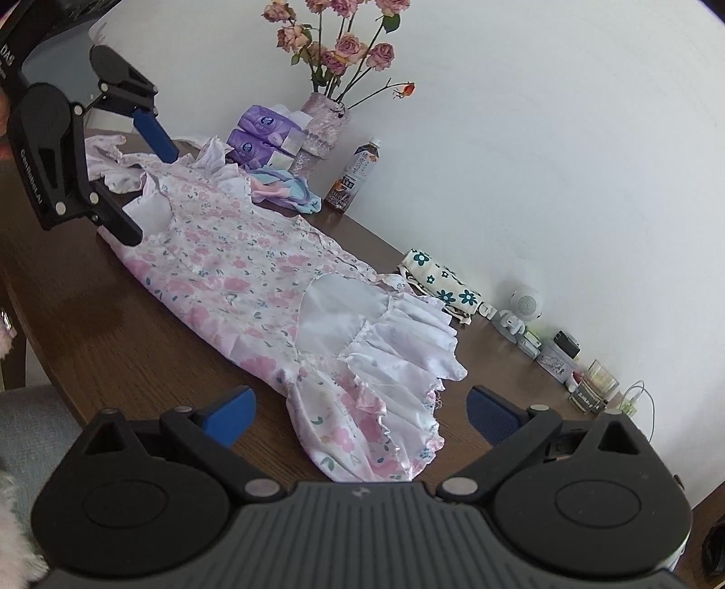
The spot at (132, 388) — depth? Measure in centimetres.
14.0
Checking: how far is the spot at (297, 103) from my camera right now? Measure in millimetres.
854
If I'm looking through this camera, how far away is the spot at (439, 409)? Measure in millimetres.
300
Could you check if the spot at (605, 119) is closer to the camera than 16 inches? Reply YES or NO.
NO.
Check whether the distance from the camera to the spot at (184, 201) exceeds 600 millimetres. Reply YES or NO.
NO.
